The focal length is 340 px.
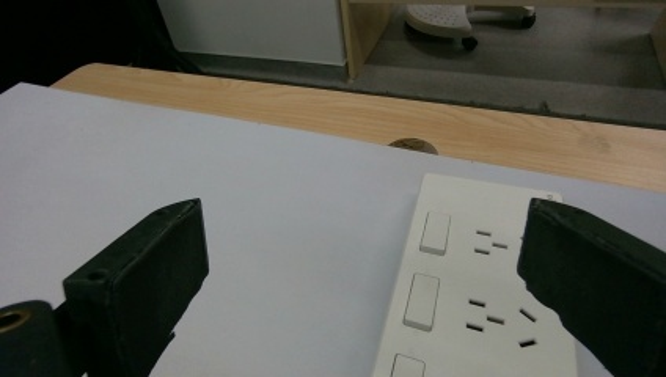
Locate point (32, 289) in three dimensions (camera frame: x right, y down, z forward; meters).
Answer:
(-0.216, 0.073, 0.244)

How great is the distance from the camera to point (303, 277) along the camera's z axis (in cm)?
22.2

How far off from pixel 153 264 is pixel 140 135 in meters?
0.339

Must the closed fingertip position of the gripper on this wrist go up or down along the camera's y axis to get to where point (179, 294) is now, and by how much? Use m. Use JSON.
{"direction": "down", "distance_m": 0.017}

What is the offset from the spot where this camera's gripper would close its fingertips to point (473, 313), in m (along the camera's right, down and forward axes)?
(0.062, 0.056, 0.057)

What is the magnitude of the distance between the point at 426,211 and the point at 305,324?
0.331 feet

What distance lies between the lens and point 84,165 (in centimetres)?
33.4

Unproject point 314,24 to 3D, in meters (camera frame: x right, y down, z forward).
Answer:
(-0.070, -0.660, 1.371)

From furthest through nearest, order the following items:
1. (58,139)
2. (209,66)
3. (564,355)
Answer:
(209,66), (58,139), (564,355)

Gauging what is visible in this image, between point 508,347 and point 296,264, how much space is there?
0.426 ft

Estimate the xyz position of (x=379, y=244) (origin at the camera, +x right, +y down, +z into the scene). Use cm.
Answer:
(3.2, 3.8, 23.2)

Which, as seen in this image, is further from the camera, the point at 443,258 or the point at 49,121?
the point at 49,121

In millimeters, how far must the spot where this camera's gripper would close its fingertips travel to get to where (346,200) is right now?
148

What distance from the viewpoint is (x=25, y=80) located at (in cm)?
99.1

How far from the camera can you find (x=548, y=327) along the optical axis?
16.1 cm

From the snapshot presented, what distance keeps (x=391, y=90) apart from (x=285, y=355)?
139.5 cm

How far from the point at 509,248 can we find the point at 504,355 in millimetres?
59

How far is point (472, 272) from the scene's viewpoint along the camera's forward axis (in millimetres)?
184

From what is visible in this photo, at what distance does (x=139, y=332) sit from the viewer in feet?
0.206

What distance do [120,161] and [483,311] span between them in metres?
0.337

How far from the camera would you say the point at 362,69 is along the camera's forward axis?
159.2 centimetres

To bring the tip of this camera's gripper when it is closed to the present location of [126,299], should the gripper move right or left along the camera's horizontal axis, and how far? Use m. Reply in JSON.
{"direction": "left", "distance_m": 0.045}

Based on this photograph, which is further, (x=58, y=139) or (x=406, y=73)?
(x=406, y=73)

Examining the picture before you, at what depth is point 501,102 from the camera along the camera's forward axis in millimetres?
1315

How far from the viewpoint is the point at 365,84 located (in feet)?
4.986

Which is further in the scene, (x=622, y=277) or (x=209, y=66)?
(x=209, y=66)

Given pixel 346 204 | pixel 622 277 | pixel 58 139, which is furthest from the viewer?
pixel 58 139
